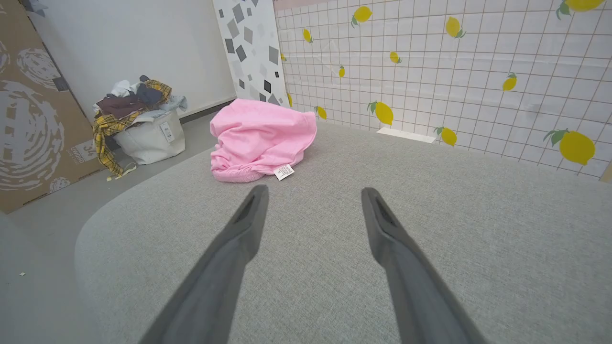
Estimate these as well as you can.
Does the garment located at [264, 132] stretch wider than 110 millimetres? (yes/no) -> yes
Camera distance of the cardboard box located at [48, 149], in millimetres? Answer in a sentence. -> The cardboard box located at [48, 149] is at a depth of 1177 millimetres.
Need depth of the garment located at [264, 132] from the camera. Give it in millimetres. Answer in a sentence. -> The garment located at [264, 132] lies at roughly 355 millimetres from the camera.
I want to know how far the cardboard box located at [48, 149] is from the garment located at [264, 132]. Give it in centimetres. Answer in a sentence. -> The distance of the cardboard box located at [48, 149] from the garment located at [264, 132] is about 153.1 centimetres.
